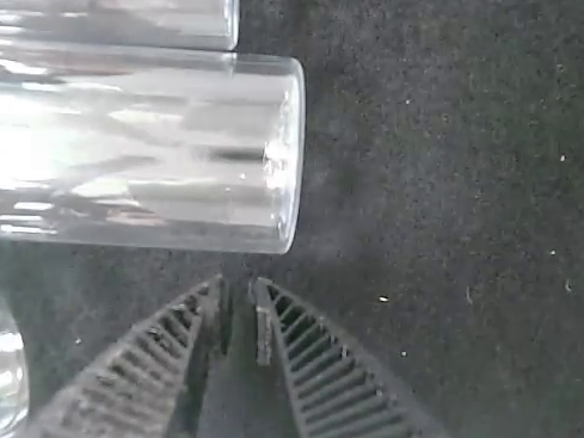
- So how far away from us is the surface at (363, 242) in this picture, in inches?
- 5.6 inches.
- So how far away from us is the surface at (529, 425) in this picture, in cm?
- It's about 14.4 centimeters away.
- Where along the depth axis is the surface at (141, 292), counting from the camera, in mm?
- I'd say 132 millimeters.
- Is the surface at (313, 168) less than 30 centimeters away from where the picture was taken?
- yes
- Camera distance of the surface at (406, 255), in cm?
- The depth is 14.3 centimeters.
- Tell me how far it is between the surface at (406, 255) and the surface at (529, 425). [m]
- Roughly 0.054 meters in a straight line.
